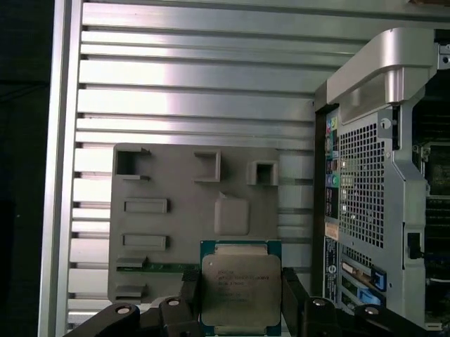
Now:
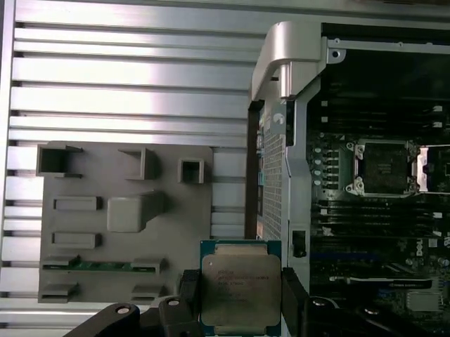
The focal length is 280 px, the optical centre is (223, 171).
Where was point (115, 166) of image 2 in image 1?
[183, 168]
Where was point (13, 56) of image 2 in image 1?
[80, 59]
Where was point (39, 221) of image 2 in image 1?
[107, 223]
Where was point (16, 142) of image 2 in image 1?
[81, 144]
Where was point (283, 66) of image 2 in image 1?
[392, 71]
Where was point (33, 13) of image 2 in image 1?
[100, 16]
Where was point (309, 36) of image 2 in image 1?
[422, 42]
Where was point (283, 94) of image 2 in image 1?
[390, 99]
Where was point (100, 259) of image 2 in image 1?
[169, 261]
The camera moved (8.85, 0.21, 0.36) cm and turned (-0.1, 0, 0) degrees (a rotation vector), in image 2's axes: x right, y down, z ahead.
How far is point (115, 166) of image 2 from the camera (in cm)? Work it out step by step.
Match in image 1: (183, 168)
Lens distortion: small
With the camera's turn undone = (183, 168) rotated by (0.1, 0, 0) degrees = (183, 168)
Shift in x = 183 - 115 = 68 px
Pixels from centre = 183 - 223 = -40 px
Depth = (focal length × move right - pixels from centre × move ahead) / shift = (280 × 8.85 - (-40) × 0.36) / 68 = (2478 - (-14.4)) / 68 = 2492.4 / 68 = 36.7 cm
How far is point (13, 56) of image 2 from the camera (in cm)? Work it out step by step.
Match in image 1: (80, 59)
Lens distortion: small
With the camera's turn undone = (80, 59) rotated by (0.1, 0, 0) degrees = (80, 58)
Shift in x = 80 - 13 = 67 px
Pixels from centre = 80 - 223 = -143 px
Depth = (focal length × move right - pixels from centre × move ahead) / shift = (280 × 8.85 - (-143) × 0.36) / 67 = (2478 - (-51.48)) / 67 = 2529.48 / 67 = 37.8 cm
